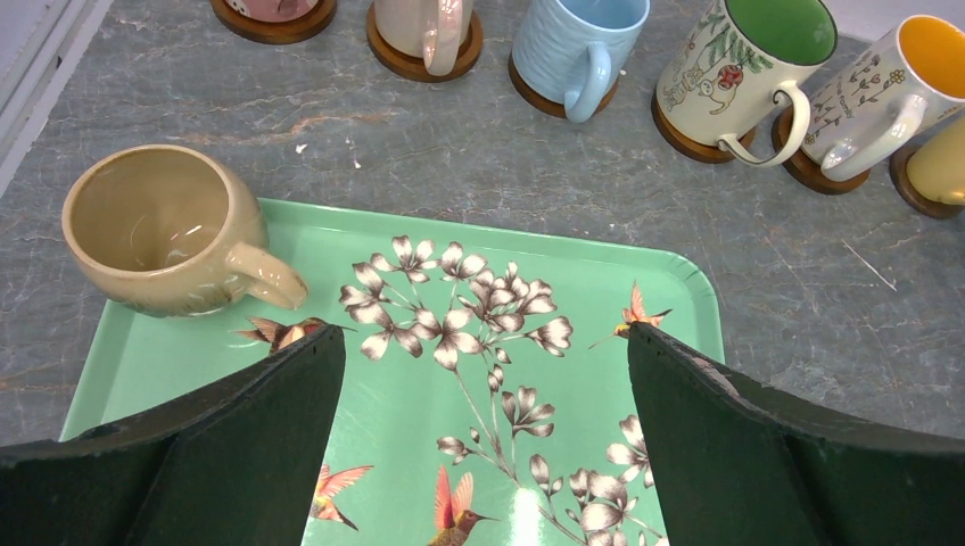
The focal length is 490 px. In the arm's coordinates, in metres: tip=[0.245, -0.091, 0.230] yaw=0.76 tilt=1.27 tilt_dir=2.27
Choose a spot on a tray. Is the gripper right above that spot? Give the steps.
Tray: at (406, 431)
Where the gripper would land: (426, 415)
Error right in the image ~ -0.013 m
Error up in the image ~ -0.011 m
Image right, in the arm's axes = (cos(yaw), sin(yaw)) = (cos(0.76), sin(0.76)) = (0.725, 0.689)
Image up, in the arm's axes = (-sin(yaw), cos(yaw)) = (-0.689, 0.725)
Move = error right * image right + error up * image up = -0.013 * (0.725, 0.689) + (-0.011) * (-0.689, 0.725) = (-0.002, -0.017) m
New position = tip + move = (0.245, -0.091) + (-0.002, -0.017) = (0.243, -0.108) m
Length of the move = sqrt((-0.002)**2 + (-0.017)**2) = 0.017 m
Lined up (within 0.02 m)? 0.017 < 0.02, so yes
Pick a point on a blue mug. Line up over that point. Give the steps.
Blue mug: at (577, 34)
Where the gripper would land: (426, 415)
Error right in the image ~ 0.098 m
Error up in the image ~ 0.280 m
Image right, in the arm's axes = (cos(yaw), sin(yaw)) = (cos(0.76), sin(0.76)) = (0.725, 0.689)
Image up, in the arm's axes = (-sin(yaw), cos(yaw)) = (-0.689, 0.725)
Move = error right * image right + error up * image up = 0.098 * (0.725, 0.689) + 0.280 * (-0.689, 0.725) = (-0.122, 0.271) m
New position = tip + move = (0.245, -0.091) + (-0.122, 0.271) = (0.123, 0.180) m
Length of the move = sqrt((-0.122)**2 + 0.271**2) = 0.297 m
Already lined up (within 0.02 m)? 0.297 >= 0.02, so no
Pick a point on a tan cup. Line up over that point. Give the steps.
Tan cup: at (162, 222)
Where the gripper would land: (426, 415)
Error right in the image ~ -0.188 m
Error up in the image ~ 0.120 m
Image right, in the arm's axes = (cos(yaw), sin(yaw)) = (cos(0.76), sin(0.76)) = (0.725, 0.689)
Image up, in the arm's axes = (-sin(yaw), cos(yaw)) = (-0.689, 0.725)
Move = error right * image right + error up * image up = -0.188 * (0.725, 0.689) + 0.120 * (-0.689, 0.725) = (-0.219, -0.043) m
New position = tip + move = (0.245, -0.091) + (-0.219, -0.043) = (0.026, -0.134) m
Length of the move = sqrt((-0.219)**2 + (-0.043)**2) = 0.223 m
Already lined up (within 0.02 m)? 0.223 >= 0.02, so no
